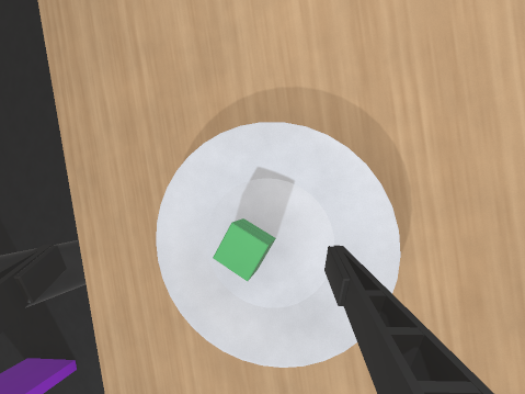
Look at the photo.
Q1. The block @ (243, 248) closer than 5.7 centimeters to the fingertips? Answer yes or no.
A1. No.

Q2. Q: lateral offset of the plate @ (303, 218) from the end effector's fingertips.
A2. 6.8 centimeters to the right, roughly.

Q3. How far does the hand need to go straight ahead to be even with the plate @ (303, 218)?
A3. It's 11.0 centimeters.

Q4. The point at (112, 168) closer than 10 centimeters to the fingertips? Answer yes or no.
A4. No.

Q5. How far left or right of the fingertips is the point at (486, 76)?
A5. Roughly 18.6 centimeters to the right.

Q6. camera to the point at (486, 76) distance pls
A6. Around 18.1 centimeters.

